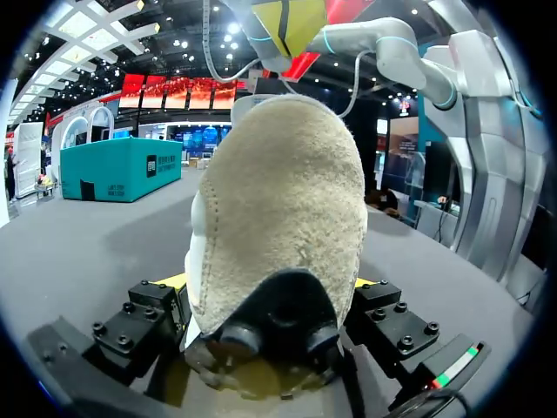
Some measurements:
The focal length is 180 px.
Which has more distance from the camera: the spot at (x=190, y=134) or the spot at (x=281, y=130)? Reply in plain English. The spot at (x=190, y=134) lies farther out.
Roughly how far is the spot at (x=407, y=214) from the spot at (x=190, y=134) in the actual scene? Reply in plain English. That's roughly 6.34 m.
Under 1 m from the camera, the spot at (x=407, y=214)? no
